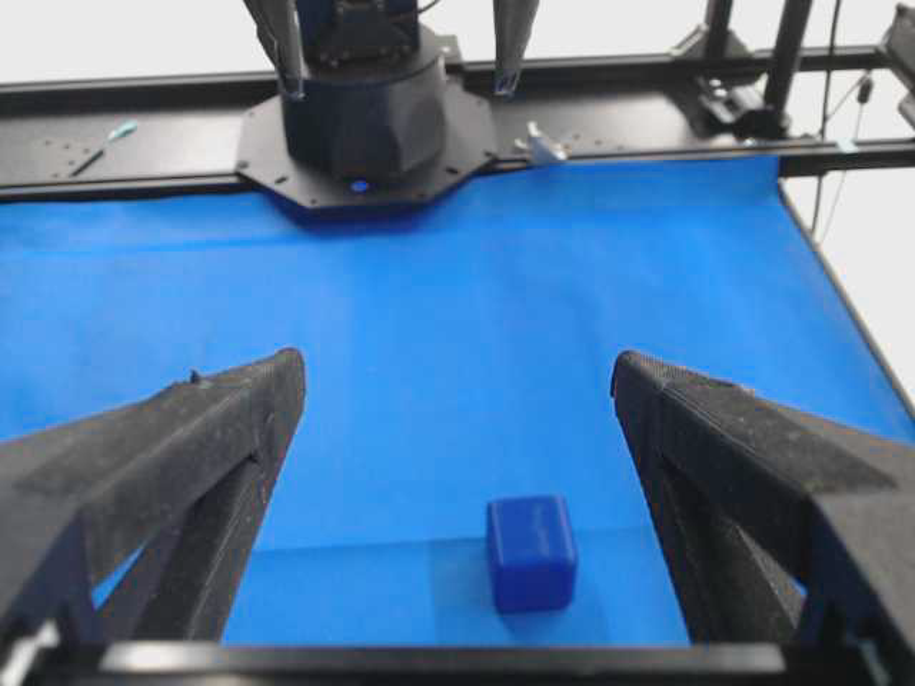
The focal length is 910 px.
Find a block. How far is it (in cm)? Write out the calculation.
Pixel: (532, 550)
Endpoints: (489, 558), (575, 550)
Size in the image = sqrt((575 - 489)^2 + (558 - 550)^2) = 86 px
Real size: about 3.9 cm
Distance = focal length * real size / size in the image = 910 * 3.9 / 86 = 41.3 cm
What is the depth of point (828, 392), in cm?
54.9
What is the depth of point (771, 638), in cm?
12.0
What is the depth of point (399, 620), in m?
0.446
